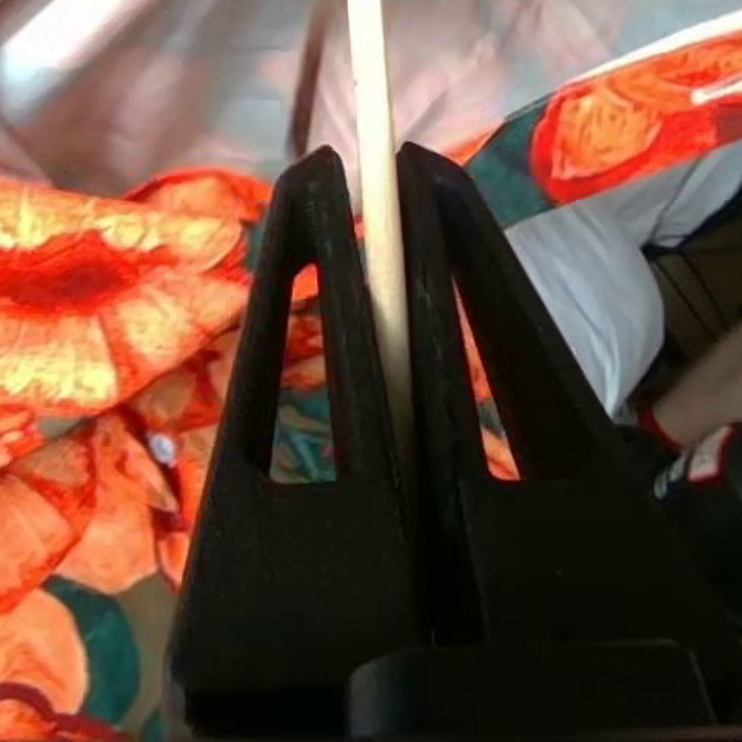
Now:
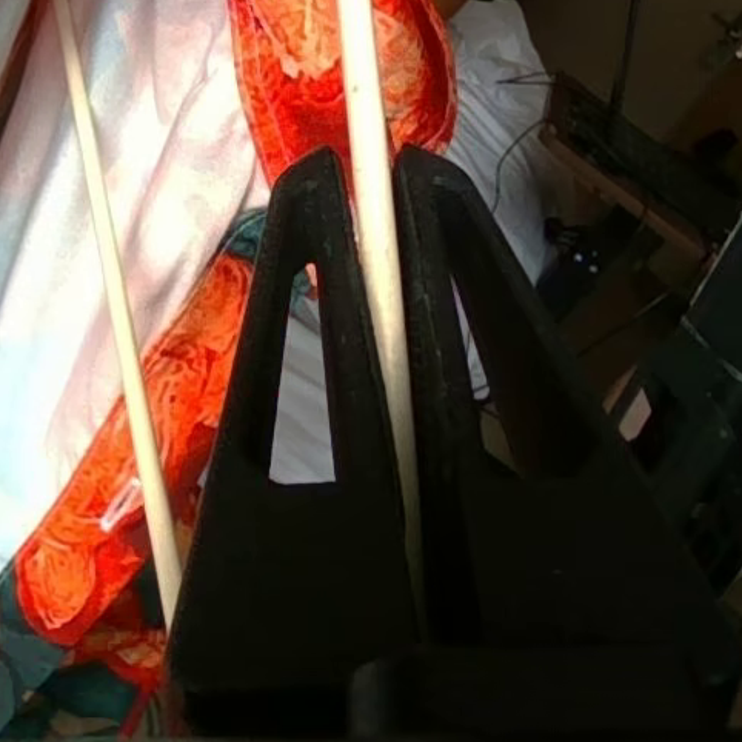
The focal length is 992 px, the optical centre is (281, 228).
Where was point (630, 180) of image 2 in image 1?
out of view
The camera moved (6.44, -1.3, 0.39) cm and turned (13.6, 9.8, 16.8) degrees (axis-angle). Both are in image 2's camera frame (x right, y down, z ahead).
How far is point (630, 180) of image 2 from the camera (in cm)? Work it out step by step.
Match in image 1: out of view, so can't triangulate
Estimated depth ≈ 122.8 cm
